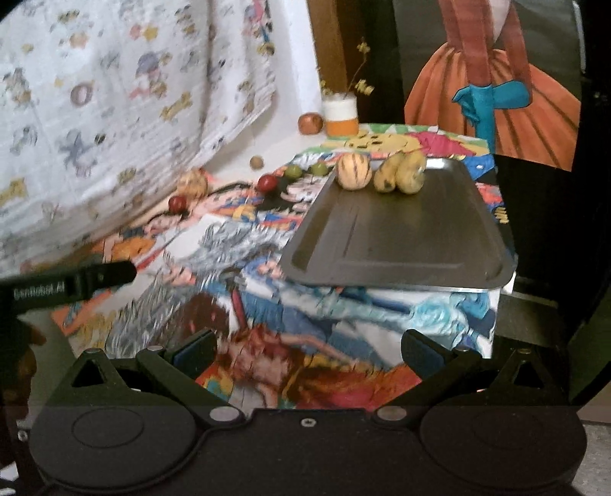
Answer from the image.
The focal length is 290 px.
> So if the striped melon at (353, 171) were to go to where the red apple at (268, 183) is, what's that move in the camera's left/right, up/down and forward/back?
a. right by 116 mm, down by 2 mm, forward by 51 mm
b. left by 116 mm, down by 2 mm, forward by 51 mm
b
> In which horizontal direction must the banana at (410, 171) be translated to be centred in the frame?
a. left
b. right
a
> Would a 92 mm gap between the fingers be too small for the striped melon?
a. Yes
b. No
b
